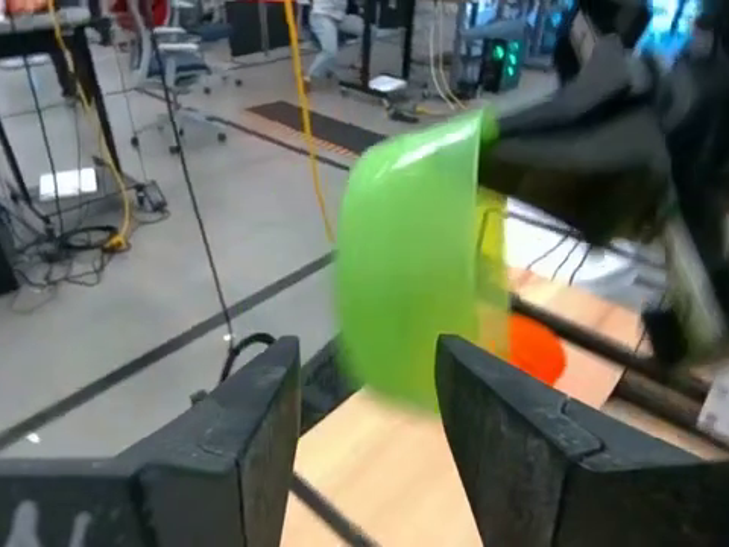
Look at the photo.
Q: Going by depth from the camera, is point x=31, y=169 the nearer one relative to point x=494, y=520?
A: No.
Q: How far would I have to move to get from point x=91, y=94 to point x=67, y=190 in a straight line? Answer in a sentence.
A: That's roughly 0.51 m.
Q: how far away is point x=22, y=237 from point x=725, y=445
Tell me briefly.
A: 2.64 m
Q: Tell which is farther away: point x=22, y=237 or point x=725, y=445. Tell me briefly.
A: Point x=22, y=237, by depth.
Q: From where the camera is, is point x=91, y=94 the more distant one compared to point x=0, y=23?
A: Yes.
